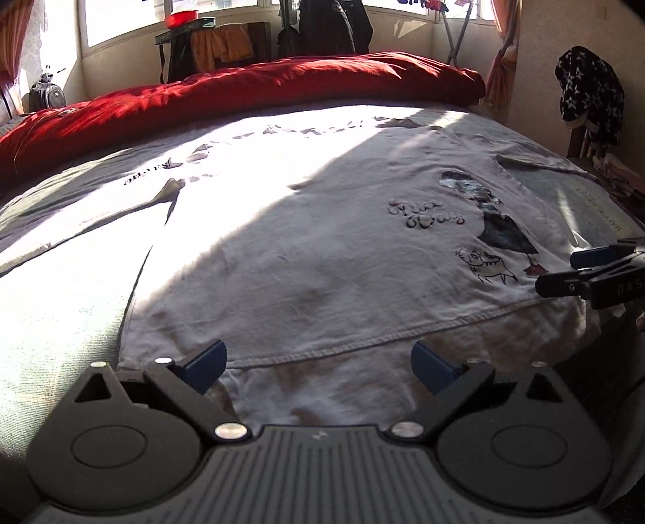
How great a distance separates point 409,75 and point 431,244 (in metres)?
0.80

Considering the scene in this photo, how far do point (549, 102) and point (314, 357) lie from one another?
6.424ft

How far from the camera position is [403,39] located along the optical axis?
2069 mm

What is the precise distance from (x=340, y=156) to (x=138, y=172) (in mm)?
338

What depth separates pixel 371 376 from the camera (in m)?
0.17

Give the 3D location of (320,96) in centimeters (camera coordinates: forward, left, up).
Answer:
(71.5, -0.3, 47.3)

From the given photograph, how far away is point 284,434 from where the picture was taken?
0.06 meters

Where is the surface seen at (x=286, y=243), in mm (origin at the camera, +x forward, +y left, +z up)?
(251, 28, 24)

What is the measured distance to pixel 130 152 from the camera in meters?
0.55

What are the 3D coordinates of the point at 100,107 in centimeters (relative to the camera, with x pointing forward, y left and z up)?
(65.6, 69.4, 52.3)

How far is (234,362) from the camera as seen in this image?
0.560 feet

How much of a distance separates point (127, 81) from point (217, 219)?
8.148ft

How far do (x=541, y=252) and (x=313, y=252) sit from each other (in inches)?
9.33

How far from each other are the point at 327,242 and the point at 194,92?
0.68 metres

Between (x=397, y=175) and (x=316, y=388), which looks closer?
(x=316, y=388)

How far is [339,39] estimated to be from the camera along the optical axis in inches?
50.32

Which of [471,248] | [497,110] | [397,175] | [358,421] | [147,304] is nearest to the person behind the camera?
[358,421]

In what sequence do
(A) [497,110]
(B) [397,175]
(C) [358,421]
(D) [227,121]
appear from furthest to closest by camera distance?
(A) [497,110] > (D) [227,121] > (B) [397,175] > (C) [358,421]

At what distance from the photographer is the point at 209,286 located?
0.702 feet

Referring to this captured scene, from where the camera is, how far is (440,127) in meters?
0.52

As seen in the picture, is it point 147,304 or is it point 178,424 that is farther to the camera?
point 147,304

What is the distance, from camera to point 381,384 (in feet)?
0.54

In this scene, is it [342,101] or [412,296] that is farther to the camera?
[342,101]
